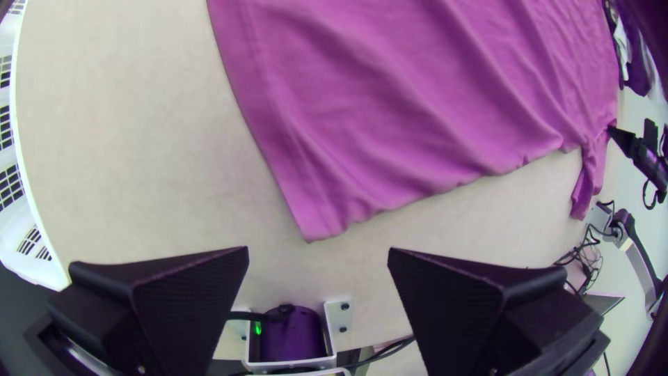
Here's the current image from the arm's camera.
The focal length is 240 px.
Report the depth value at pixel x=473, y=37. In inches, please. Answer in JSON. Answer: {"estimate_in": 4.4}
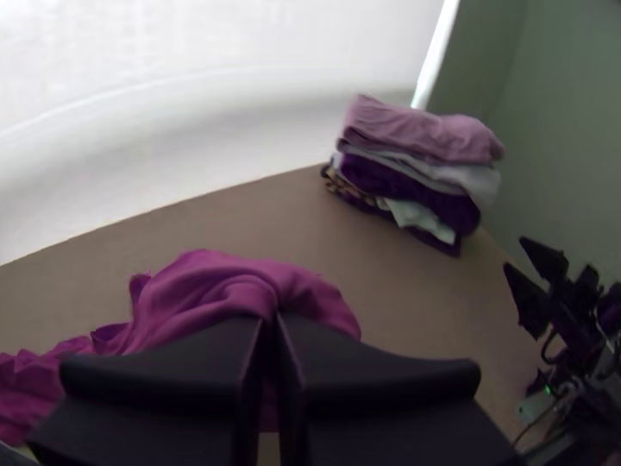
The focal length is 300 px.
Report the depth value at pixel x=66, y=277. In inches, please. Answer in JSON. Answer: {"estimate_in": 13.5}
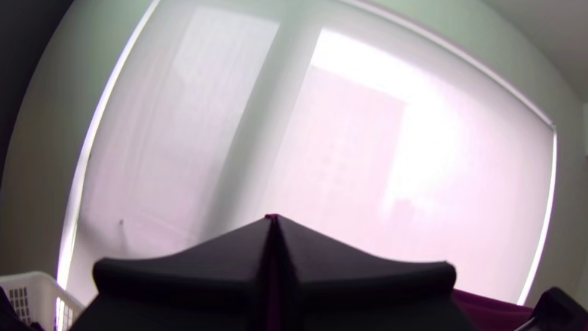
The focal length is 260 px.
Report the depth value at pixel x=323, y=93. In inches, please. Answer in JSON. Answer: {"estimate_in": 29.1}
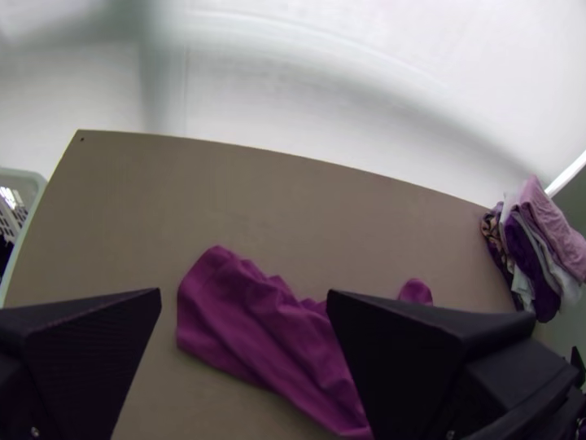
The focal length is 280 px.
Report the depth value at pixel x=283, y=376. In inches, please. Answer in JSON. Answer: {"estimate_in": 11.1}
